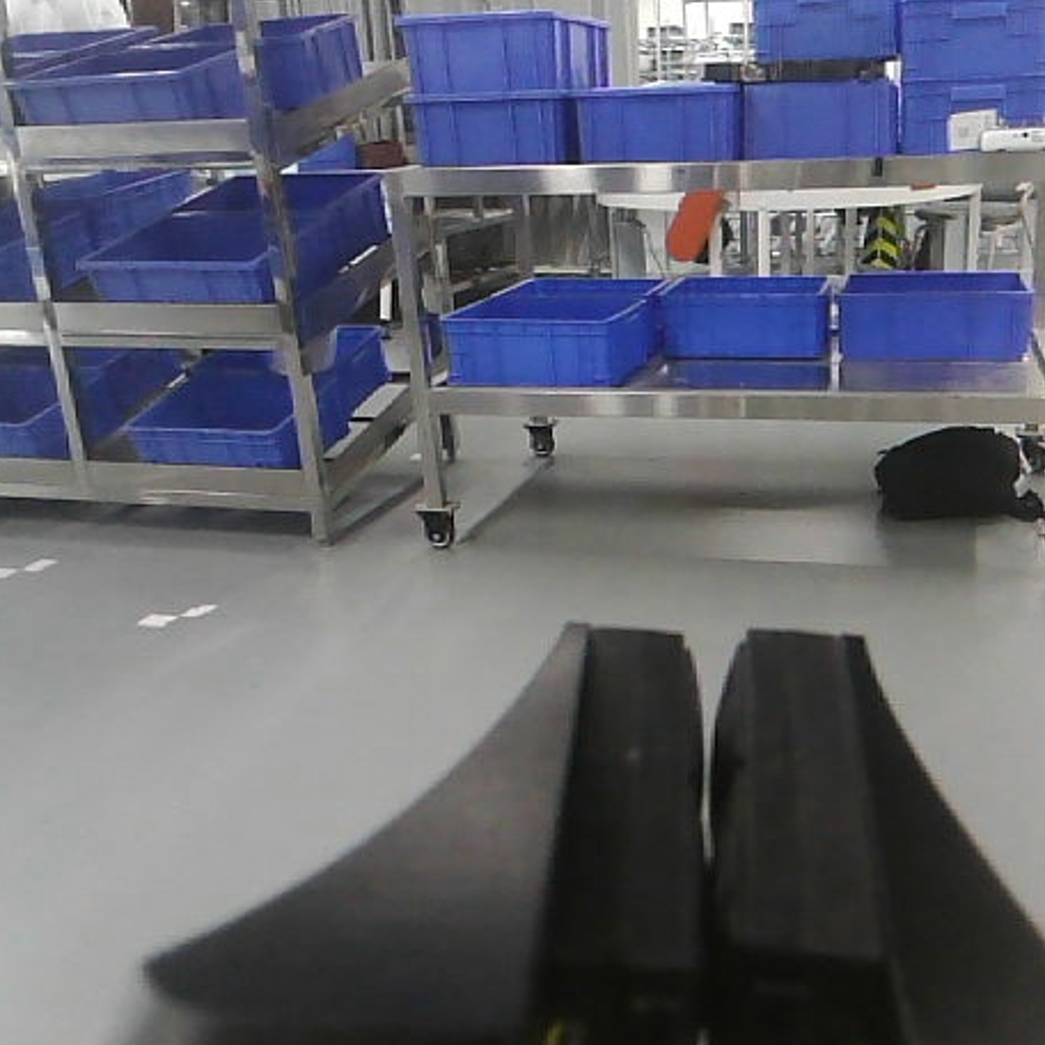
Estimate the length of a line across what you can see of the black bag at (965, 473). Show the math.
Actual span ≈ 35.3 cm
Edges: (874, 475), (1027, 472)
Apparent span = √((1027 − 874)² + (475 − 472)²) = 153 px
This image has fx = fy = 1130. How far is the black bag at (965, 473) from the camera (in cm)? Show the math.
Distance = focal length × actual span ÷ apparent span = 1130 × 35.3 ÷ 153 = 260.7 cm
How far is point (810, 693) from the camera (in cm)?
9.6
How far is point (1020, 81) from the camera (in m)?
2.218
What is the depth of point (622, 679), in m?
0.100
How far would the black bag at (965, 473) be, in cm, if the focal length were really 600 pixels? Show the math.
Distance = focal length × actual span ÷ apparent span = 600 × 35.3 ÷ 153 = 138.4 cm
